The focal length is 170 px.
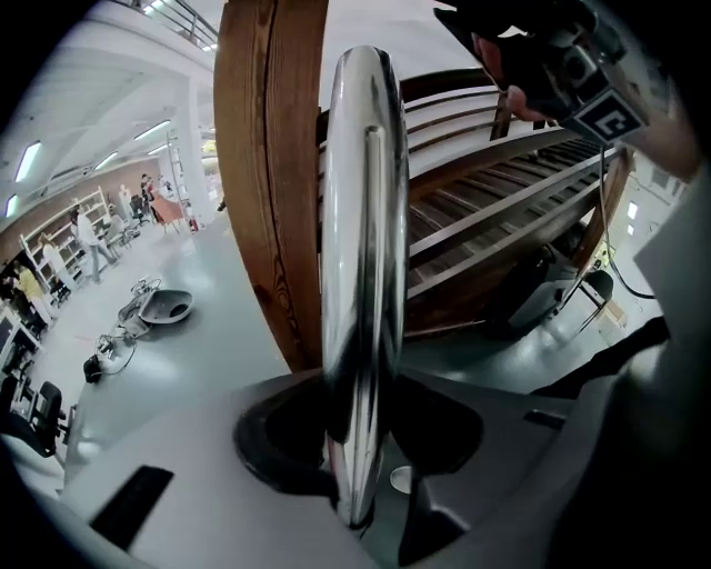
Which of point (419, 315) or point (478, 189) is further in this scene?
point (478, 189)

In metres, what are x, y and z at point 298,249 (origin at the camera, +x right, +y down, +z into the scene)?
(-0.109, -0.072, 0.313)

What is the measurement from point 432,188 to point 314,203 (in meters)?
0.26

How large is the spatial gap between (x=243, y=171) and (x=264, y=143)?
5.2 centimetres

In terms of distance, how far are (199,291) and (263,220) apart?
153.0 centimetres

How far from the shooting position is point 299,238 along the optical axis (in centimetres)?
29.9

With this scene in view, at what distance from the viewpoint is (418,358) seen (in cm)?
90.5

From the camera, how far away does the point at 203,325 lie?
92.4cm

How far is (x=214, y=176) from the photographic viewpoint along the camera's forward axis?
2.48m

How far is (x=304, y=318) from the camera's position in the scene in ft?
1.49

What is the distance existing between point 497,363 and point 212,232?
11.901 feet

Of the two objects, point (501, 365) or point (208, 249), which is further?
point (208, 249)

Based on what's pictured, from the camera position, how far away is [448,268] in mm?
717

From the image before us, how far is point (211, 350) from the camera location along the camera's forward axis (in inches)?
31.61

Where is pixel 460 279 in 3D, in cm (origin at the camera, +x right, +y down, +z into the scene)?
(48.6, -3.3, 69.7)

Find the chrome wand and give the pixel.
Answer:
(361, 221)

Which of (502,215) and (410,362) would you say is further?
(410,362)

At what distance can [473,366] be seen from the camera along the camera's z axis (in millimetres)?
863
